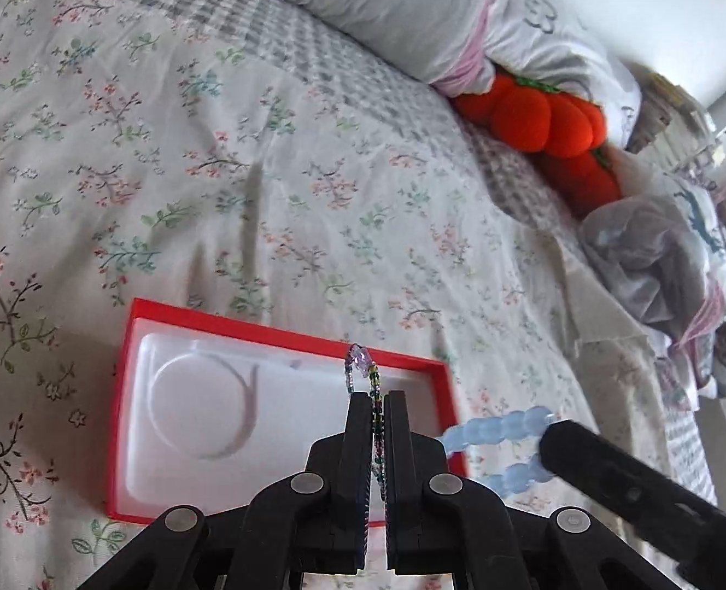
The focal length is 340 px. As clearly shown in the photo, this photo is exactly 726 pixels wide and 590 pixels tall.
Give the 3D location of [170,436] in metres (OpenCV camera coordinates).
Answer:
(-0.085, 0.062, 0.154)

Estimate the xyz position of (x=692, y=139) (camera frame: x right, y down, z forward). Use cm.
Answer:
(101.4, -48.6, 86.0)

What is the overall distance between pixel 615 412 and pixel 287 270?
17.17 inches

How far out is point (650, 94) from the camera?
885 millimetres

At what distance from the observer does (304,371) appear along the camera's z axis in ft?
0.677

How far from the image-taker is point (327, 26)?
570 mm

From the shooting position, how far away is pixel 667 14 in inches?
28.16

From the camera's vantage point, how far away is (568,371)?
17.34 inches

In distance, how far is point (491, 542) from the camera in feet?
0.198

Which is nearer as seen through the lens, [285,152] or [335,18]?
[285,152]

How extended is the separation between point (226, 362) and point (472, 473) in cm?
20.6

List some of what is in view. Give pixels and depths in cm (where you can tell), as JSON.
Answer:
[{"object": "red box", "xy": [126, 363], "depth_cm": 14.5}, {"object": "thin multicoloured beaded strand", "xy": [362, 363]}]

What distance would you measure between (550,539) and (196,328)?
16.4cm

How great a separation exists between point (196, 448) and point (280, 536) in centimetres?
11.3

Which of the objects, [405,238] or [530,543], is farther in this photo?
[405,238]

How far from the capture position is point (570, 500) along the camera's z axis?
32.6 centimetres

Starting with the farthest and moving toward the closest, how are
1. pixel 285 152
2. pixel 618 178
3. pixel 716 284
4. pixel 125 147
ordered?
1. pixel 618 178
2. pixel 716 284
3. pixel 285 152
4. pixel 125 147

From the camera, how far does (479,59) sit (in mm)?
611
